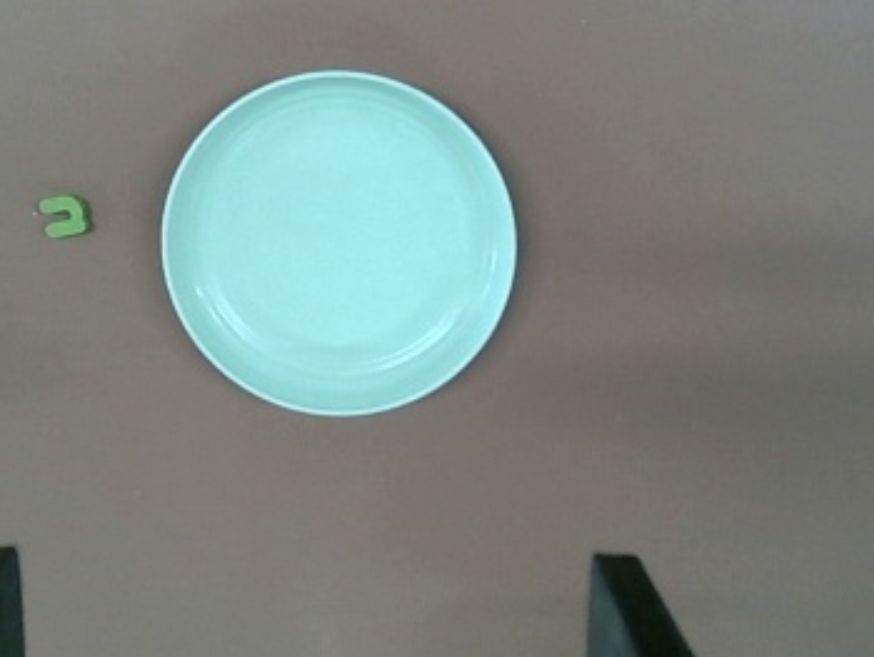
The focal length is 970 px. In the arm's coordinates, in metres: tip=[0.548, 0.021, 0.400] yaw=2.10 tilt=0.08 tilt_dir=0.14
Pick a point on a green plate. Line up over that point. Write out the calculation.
Green plate: pixel (335, 226)
Spot straight below the gripper: (373, 195)
Offset right in the picture ≈ -0.023 m
Offset up in the picture ≈ -0.017 m
Picture right, in the arm's axes = (cos(yaw), sin(yaw)) = (cos(2.10), sin(2.10)) = (-0.505, 0.863)
Picture up, in the arm's axes = (-sin(yaw), cos(yaw)) = (-0.863, -0.505)
Move = offset right × picture right + offset up × picture up = -0.023 × (-0.505, 0.863) + (-0.017) × (-0.863, -0.505) = (0.026, -0.011) m
Goal = tip + move = (0.548, 0.021) + (0.026, -0.011) = (0.574, 0.010) m
Length of the move = √(0.026² + (-0.011)²) = 0.028 m
Lined up before moving (within 0.02 m)? 0.028 ≥ 0.02, so no
